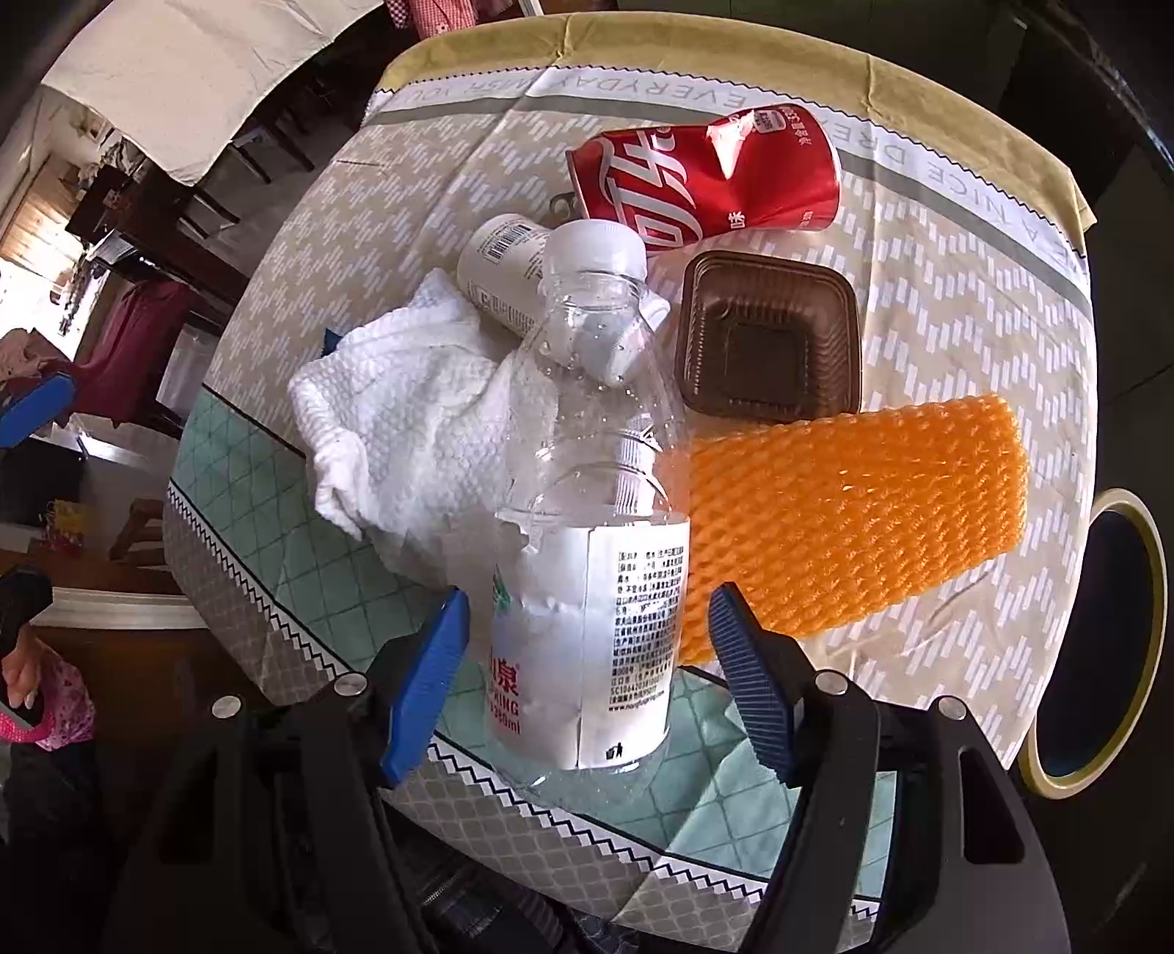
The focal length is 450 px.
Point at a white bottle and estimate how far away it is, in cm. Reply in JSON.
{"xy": [593, 555], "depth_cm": 10.0}
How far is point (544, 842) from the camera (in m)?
0.16
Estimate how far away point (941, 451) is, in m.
0.10
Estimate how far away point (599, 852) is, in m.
0.15
